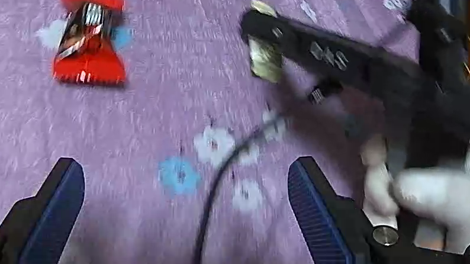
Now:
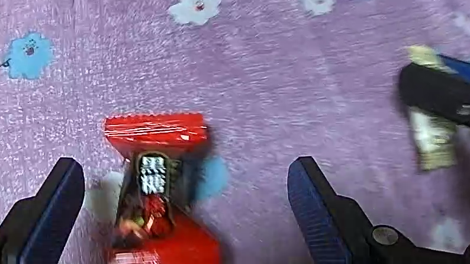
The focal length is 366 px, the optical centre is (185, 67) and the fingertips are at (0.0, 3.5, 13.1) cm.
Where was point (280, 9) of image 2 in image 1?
out of view
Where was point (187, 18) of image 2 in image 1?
out of view
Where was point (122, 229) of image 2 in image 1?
[68, 44]
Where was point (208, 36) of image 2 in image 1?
out of view
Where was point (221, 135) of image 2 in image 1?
[128, 17]
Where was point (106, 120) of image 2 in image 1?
out of view
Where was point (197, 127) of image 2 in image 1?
[119, 3]
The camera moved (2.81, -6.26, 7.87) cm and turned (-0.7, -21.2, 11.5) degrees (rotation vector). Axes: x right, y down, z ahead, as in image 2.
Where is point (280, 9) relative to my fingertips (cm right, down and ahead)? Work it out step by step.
Same point in image 1: out of view, so can't triangulate
Depth: about 18.6 cm
Right of the camera: about 5.0 cm
Down from the camera: about -3.1 cm
From the fingertips = (right, down, depth) - fingertips = (5.0, -3.1, 18.6) - (0.0, 3.5, 13.1) = (5.0, -6.6, 5.5) cm
Between the fingers? no
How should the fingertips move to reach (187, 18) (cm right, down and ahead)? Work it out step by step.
Same point in image 1: out of view, so can't triangulate
Depth: about 17.9 cm
Right of the camera = (x - centre x) * depth / focal length = (187 - 185) * 17.9 / 366 = 0.1 cm
Down from the camera = (y - centre y) * depth / focal length = (18 - 67) * 17.9 / 366 = -2.4 cm
From the fingertips = (right, down, depth) - fingertips = (0.1, -2.4, 17.9) - (0.0, 3.5, 13.1) = (0.1, -5.9, 4.8) cm
Between the fingers? no
